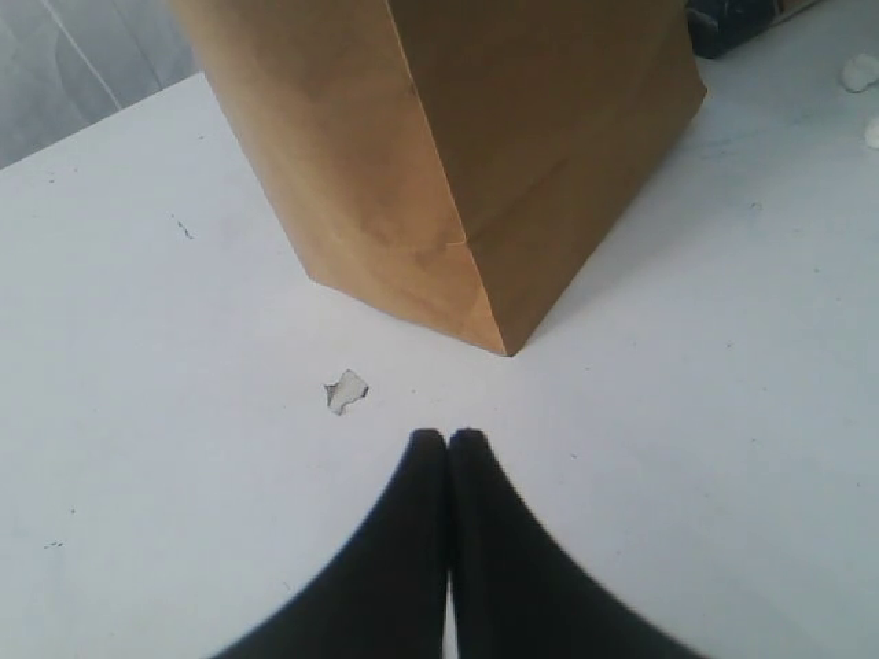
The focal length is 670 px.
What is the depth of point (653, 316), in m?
0.304
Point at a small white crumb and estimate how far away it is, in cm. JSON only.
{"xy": [859, 76], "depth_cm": 38.9}
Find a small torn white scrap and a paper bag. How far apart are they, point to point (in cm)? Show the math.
Small torn white scrap: pixel (349, 390), depth ≈ 31.7 cm
Paper bag: pixel (447, 150), depth ≈ 23.7 cm
Offset in the image plane ≈ 10.5 cm
Depth offset = 31.7 − 23.7 = 8.0 cm
Total distance = √(offset in the image plane² + depth offset²) = √(10.5² + 8.0²) = 13.2 cm
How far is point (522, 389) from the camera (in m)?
0.293
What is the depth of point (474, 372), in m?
0.305
